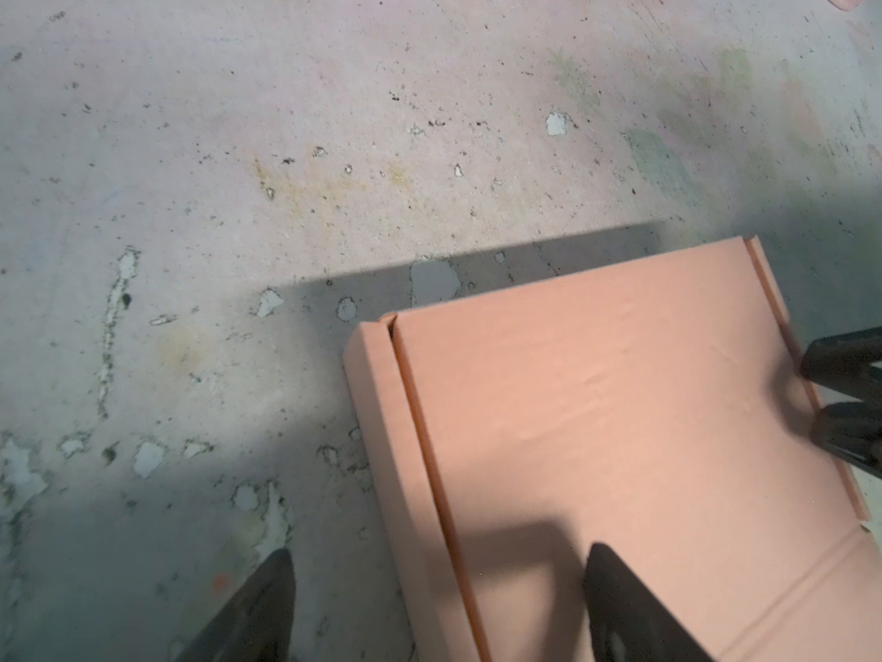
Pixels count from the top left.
[INFO] the orange paper box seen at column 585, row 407 offset from gripper (L/R): Right: 4.0 cm.
[INFO] wrist cam up-down from the gripper's centerline to the orange paper box: Up: 2.0 cm.
[INFO] the orange paper box axial distance ahead of gripper: 2.7 cm.
